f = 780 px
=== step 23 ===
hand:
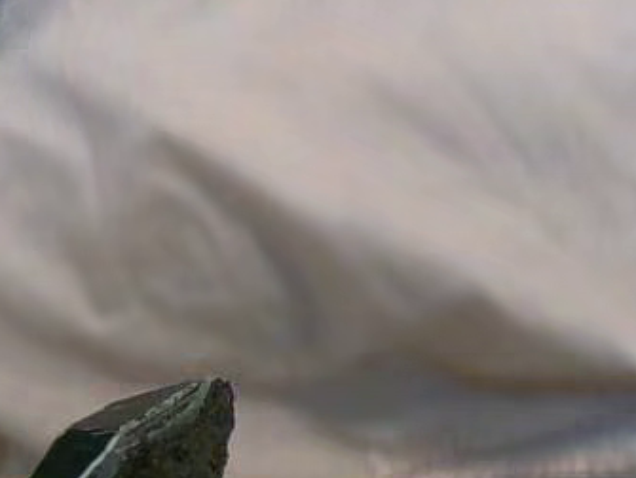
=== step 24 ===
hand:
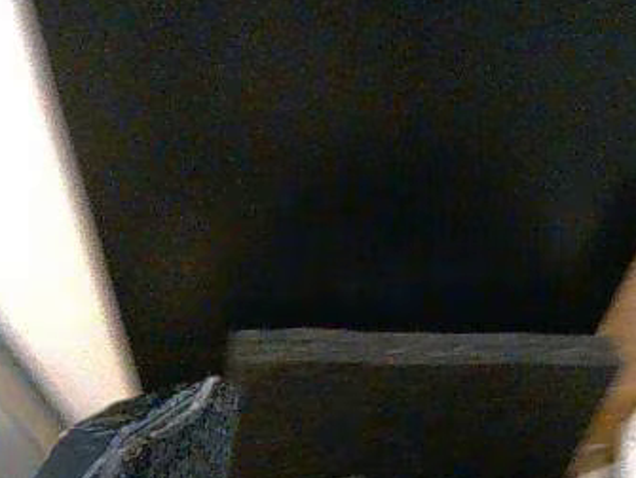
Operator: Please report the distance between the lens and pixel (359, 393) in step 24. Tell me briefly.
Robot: Close to 0.389 m.
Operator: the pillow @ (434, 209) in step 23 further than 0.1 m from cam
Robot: yes
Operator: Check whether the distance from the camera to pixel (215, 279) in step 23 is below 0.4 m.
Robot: yes
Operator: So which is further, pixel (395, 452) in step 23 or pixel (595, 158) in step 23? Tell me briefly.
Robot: It's pixel (395, 452) in step 23.
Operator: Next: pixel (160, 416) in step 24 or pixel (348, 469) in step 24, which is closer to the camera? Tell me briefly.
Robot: Pixel (160, 416) in step 24 is nearer.
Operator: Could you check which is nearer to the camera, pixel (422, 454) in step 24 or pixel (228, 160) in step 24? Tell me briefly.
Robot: pixel (228, 160) in step 24
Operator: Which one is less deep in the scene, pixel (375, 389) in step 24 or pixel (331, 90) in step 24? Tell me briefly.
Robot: Pixel (331, 90) in step 24 is closer.
